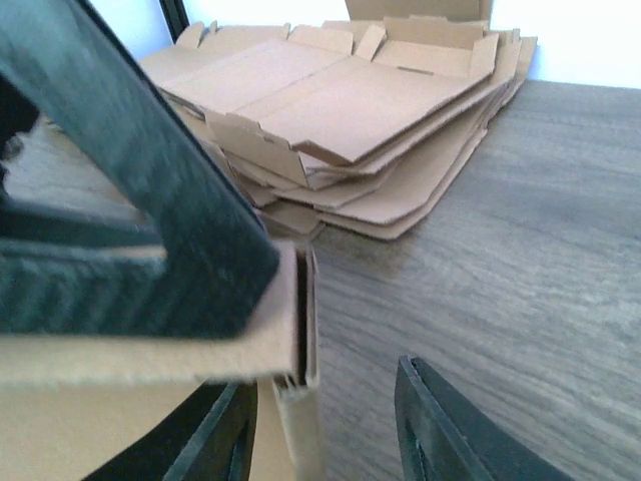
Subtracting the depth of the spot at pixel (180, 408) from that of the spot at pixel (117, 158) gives -0.9 in.
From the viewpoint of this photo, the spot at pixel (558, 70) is 17.5 in away.
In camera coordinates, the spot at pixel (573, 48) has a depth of 16.7 in.
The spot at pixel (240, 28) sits 25.4 in from the camera.
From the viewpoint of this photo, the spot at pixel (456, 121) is 13.7 in away.
